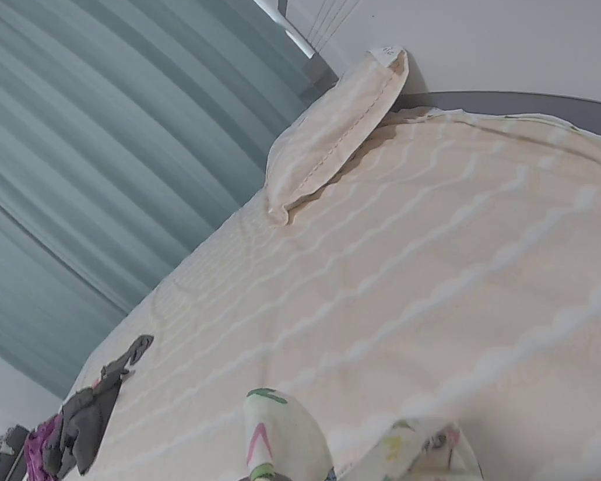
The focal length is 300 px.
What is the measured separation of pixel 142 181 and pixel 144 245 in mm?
369

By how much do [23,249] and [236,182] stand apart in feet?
4.826

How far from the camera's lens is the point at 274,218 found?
0.656m

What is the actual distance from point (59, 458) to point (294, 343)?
0.685m

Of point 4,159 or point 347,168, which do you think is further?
point 4,159

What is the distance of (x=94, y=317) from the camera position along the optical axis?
1719 millimetres

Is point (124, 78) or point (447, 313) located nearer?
point (447, 313)

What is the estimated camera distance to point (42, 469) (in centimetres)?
41.7

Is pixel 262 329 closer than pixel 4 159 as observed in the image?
Yes

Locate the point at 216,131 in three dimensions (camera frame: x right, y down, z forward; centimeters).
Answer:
(-38.8, -53.9, 143.9)

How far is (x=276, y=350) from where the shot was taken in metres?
0.309

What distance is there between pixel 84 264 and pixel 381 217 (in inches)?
73.67

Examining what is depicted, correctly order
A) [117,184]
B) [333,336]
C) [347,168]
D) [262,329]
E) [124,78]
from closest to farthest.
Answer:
[333,336], [262,329], [347,168], [124,78], [117,184]

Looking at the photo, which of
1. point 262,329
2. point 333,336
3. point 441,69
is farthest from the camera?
point 441,69

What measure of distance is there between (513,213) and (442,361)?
0.152 metres

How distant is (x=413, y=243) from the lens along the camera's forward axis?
0.307m

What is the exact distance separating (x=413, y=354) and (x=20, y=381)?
3254 millimetres

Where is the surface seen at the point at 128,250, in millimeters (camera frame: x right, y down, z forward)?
(-988, 22, 1592)

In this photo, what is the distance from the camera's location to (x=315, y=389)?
227 mm

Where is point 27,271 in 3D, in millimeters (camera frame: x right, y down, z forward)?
(-1821, 94, 1543)

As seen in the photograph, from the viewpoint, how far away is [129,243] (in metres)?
1.579

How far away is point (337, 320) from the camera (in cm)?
28.4

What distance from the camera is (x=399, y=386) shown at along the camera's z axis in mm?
183
